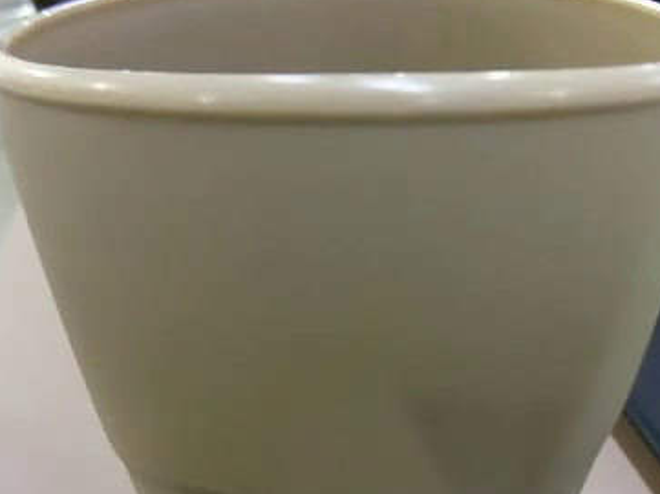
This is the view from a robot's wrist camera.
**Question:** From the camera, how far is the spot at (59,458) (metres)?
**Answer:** Estimated at 0.240 m.

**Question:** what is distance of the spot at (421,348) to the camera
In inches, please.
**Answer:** Depth: 2.2 in.

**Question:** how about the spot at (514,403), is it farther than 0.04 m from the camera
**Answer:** Yes

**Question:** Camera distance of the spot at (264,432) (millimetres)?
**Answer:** Close to 63 mm.

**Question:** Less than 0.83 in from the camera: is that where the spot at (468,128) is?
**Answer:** No

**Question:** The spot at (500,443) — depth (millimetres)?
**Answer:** About 65 mm from the camera.

